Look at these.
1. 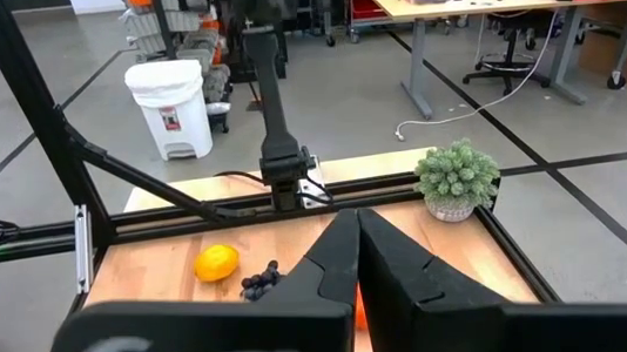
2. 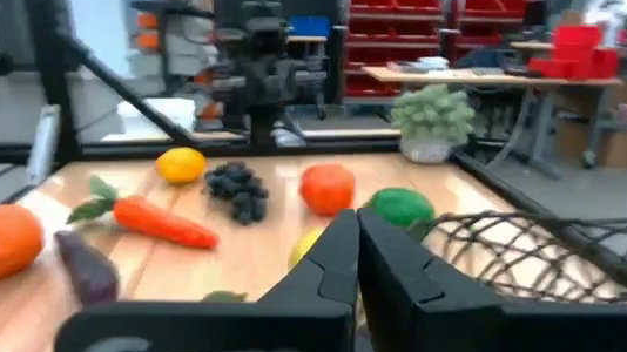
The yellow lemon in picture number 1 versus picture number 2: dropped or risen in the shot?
dropped
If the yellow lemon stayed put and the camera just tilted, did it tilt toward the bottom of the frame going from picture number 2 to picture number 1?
no
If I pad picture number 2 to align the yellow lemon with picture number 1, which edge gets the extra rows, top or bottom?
top
